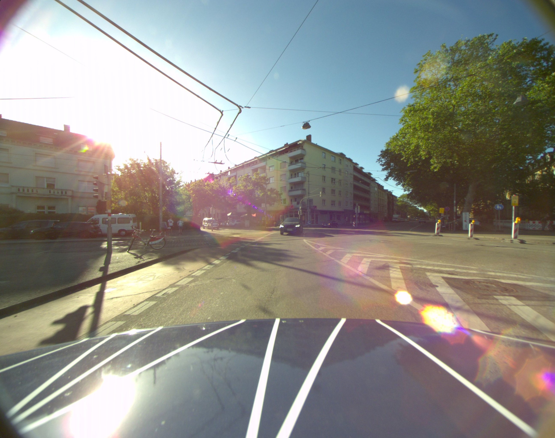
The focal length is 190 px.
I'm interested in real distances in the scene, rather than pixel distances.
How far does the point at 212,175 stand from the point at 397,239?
44.0 ft

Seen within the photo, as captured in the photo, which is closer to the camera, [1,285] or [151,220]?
[1,285]

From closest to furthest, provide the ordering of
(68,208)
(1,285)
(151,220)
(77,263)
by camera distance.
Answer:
(1,285) → (77,263) → (151,220) → (68,208)

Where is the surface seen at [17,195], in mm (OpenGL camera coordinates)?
(-36520, 3538, -27264)

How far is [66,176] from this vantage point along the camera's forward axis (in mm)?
31456

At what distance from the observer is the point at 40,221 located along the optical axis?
17.1 meters

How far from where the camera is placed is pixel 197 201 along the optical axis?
47.9 metres

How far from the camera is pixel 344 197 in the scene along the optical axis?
50.2 m

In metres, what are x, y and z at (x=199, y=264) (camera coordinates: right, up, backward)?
(-2.83, -1.57, -7.01)

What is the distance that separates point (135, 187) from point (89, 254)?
61.2 ft

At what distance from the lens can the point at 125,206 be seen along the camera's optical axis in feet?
82.3

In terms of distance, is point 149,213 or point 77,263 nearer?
point 77,263

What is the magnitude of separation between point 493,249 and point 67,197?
47205 millimetres

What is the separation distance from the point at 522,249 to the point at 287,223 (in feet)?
47.2

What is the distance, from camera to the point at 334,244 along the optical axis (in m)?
8.71

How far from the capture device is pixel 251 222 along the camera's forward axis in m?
38.3

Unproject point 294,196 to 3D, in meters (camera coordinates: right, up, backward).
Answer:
(3.38, 5.32, -42.32)

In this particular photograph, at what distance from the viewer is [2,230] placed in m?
16.0

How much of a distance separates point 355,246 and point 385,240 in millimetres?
2783

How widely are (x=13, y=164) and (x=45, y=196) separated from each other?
5.68 m

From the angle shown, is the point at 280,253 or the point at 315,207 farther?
the point at 315,207

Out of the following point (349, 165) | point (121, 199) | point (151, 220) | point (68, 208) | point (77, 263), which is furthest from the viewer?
point (349, 165)

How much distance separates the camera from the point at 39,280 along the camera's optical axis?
504 cm
